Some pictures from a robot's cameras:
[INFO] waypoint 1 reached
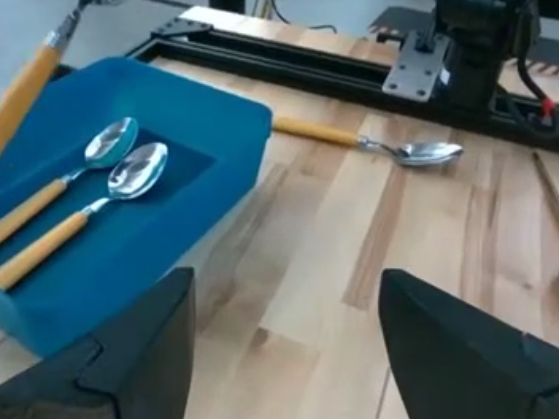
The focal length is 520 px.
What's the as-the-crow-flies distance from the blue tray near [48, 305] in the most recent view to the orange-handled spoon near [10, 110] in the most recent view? 11.0 centimetres
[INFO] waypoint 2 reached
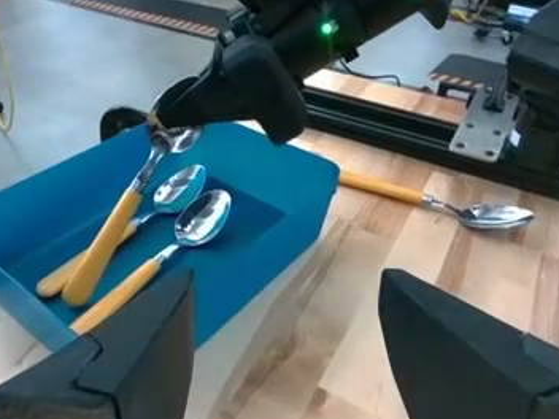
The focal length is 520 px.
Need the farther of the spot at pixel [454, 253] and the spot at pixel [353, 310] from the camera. the spot at pixel [454, 253]
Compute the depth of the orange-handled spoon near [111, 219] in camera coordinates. 39.0 centimetres
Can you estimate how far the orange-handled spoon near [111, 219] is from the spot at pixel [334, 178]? 18.1 centimetres
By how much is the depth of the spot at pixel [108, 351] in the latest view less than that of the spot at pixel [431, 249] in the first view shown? 34.3 centimetres
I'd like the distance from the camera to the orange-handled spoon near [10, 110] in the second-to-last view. 27.5 centimetres
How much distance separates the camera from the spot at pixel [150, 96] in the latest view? 258.4 centimetres
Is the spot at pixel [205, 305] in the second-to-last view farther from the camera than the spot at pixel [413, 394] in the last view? yes
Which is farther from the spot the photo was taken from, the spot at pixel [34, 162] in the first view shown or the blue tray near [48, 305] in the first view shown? the spot at pixel [34, 162] in the first view shown
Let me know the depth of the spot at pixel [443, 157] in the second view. 56.9 centimetres
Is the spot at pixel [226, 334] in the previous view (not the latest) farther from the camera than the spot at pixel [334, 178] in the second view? no
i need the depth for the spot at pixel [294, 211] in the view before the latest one 43.1 centimetres
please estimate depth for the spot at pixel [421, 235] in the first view 42.2 centimetres
